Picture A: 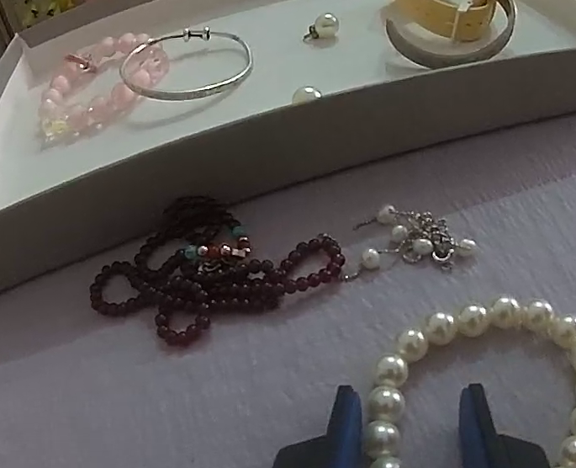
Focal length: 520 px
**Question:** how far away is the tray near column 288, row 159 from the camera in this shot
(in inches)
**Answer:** roughly 6.9 inches

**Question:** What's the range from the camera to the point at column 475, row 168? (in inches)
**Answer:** roughly 7.0 inches

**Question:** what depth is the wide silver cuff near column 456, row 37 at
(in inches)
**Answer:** roughly 9.2 inches

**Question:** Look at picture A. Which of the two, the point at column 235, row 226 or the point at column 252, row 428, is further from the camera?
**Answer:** the point at column 235, row 226

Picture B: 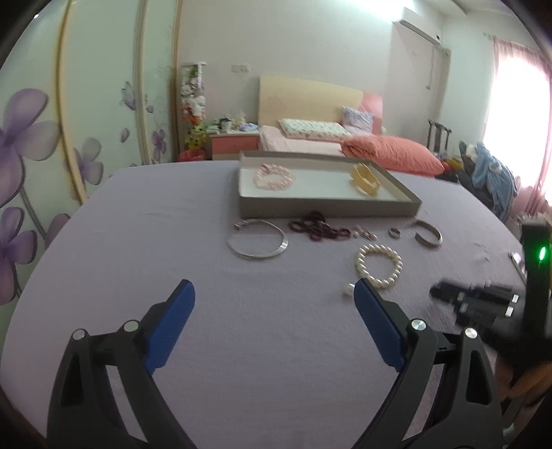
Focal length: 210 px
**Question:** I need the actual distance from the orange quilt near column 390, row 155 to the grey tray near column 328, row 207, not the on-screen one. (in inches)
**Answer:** roughly 46.0 inches

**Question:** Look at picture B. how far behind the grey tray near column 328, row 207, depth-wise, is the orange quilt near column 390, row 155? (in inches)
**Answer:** roughly 34.1 inches

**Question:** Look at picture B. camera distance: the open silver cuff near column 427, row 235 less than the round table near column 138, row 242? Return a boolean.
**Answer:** false

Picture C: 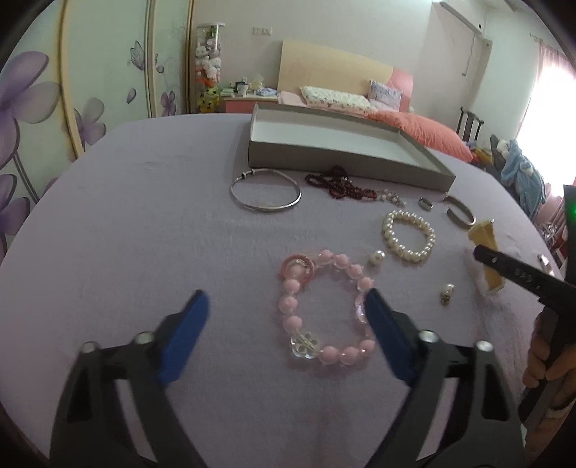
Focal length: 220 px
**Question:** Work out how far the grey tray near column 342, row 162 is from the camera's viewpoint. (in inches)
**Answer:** roughly 10.0 inches

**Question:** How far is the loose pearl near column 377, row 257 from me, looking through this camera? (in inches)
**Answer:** roughly 6.9 inches

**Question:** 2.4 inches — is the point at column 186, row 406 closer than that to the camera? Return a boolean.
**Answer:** false

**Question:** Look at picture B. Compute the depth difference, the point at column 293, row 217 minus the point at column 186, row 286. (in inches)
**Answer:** roughly 8.1 inches

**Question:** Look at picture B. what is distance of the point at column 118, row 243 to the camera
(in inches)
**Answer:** roughly 9.2 inches

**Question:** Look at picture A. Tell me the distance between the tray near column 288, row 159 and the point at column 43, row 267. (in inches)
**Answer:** roughly 3.9 inches

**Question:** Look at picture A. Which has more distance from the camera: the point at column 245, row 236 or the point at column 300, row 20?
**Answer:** the point at column 300, row 20

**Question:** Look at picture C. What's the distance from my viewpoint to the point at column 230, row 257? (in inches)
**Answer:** roughly 6.4 inches

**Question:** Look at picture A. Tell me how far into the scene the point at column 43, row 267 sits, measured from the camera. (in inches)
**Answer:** roughly 7.0 inches

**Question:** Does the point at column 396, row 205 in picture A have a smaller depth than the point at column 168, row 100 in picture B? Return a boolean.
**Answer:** true

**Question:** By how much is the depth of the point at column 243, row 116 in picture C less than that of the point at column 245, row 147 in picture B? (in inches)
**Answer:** 59.2 inches

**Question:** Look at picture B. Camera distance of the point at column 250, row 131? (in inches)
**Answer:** roughly 73.4 inches

